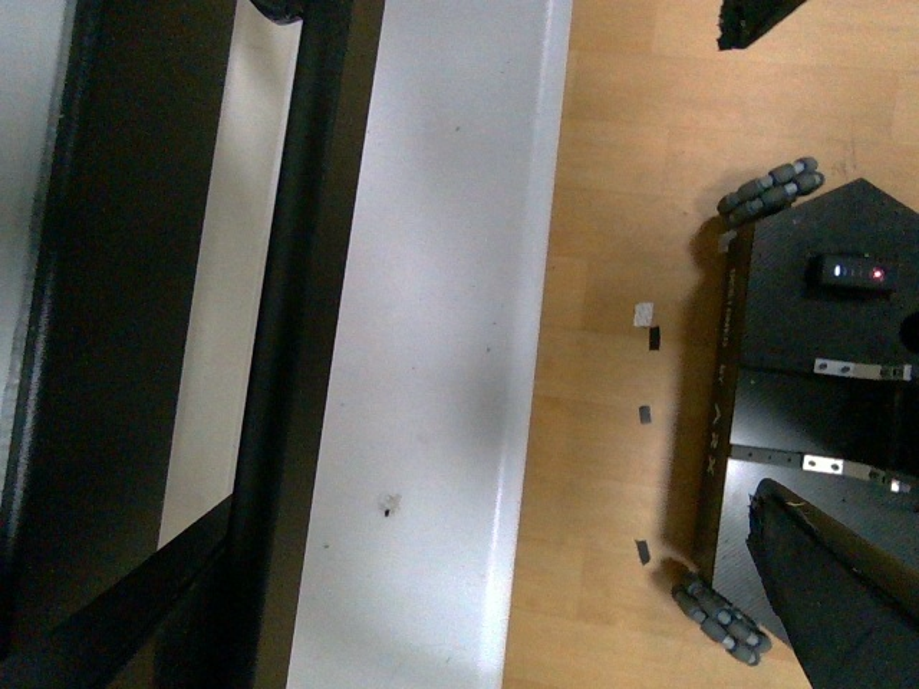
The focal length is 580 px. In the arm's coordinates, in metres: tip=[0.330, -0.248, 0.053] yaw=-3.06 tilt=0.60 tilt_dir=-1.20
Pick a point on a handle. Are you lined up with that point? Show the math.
Handle: at (309, 287)
Going straight down, the gripper lands at: (554, 395)
Error right in the picture ~ -0.025 m
Error up in the picture ~ 0.028 m
Picture right, in the arm's axes = (cos(yaw), sin(yaw)) = (cos(-3.06), sin(-3.06)) = (-0.997, -0.082)
Picture up, in the arm's axes = (-sin(yaw), cos(yaw)) = (0.082, -0.997)
Move = error right * picture right + error up * picture up = -0.025 * (-0.997, -0.082) + 0.028 * (0.082, -0.997) = (0.027, -0.026) m
Target = tip + move = (0.330, -0.248) + (0.027, -0.026) = (0.357, -0.274) m
Length of the move = sqrt(0.027**2 + (-0.026)**2) = 0.037 m
Lined up (within 0.02 m)? 0.037 >= 0.02, so no
